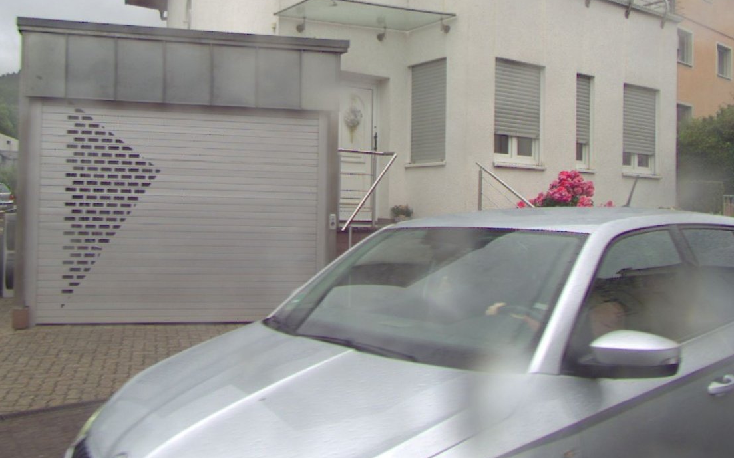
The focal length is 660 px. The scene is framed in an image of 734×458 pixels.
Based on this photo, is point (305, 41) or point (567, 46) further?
point (567, 46)

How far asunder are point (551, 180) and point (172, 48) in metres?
5.15

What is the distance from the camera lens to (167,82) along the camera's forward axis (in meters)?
7.03

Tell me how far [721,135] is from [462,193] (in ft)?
40.0

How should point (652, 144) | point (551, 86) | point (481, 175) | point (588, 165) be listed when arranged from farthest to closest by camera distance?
point (652, 144)
point (588, 165)
point (551, 86)
point (481, 175)

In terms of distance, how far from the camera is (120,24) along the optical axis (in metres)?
6.77

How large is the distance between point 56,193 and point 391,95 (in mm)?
5213

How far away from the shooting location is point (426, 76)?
9.78 meters

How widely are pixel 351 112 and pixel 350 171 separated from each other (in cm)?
84

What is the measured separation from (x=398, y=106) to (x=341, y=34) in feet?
4.80

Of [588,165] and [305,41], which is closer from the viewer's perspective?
[305,41]

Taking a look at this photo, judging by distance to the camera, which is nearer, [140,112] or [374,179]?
[140,112]

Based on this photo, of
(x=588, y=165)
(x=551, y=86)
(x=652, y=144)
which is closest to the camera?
(x=551, y=86)

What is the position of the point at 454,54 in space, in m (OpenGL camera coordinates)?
(1.20, 2.35, -9.31)

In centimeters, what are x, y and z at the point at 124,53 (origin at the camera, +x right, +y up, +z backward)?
(-267, 186, -684)

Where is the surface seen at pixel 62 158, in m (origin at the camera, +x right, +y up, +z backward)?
(-3.35, 0.74, -6.79)

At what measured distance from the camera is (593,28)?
36.3ft

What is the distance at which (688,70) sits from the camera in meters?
27.6

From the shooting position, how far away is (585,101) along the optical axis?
1111 cm

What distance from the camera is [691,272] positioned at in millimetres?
2928

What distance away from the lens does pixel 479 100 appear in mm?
9466

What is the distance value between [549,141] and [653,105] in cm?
300

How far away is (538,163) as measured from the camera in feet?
33.9
